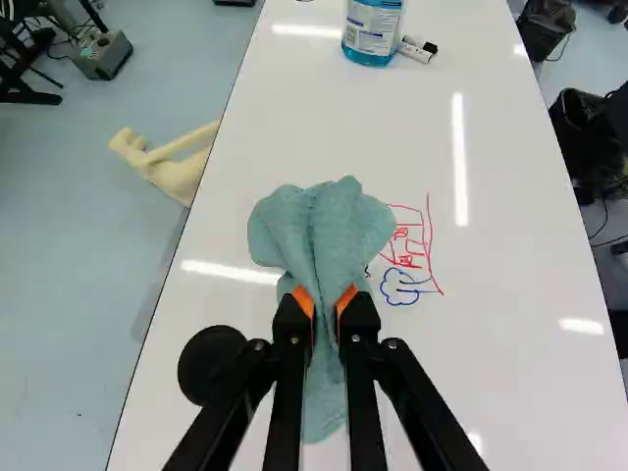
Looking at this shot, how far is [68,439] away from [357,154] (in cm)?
149.8

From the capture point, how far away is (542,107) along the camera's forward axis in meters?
0.43

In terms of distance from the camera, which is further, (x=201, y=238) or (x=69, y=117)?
(x=69, y=117)

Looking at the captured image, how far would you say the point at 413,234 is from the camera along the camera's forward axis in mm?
346

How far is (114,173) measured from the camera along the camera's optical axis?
4.304 ft

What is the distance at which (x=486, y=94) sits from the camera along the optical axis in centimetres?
44.8

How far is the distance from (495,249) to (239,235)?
1.211ft

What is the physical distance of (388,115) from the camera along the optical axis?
1.411 feet

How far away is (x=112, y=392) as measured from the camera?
3.044 ft

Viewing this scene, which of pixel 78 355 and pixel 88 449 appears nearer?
pixel 88 449

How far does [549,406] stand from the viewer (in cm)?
25.9

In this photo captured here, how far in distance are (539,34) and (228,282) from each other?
2143 mm

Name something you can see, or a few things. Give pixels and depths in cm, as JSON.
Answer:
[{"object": "drawing", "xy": [411, 236], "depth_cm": 34.4}, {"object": "white marker", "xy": [414, 51], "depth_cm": 47.5}]

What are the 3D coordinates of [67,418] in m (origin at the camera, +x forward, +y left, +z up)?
(0.892, 1.041, -0.708)

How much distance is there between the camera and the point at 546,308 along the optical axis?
0.30m

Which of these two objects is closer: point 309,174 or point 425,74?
point 309,174

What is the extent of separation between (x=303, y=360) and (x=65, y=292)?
5.094 ft

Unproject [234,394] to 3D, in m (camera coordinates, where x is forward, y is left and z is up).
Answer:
(0.099, 0.038, -0.064)
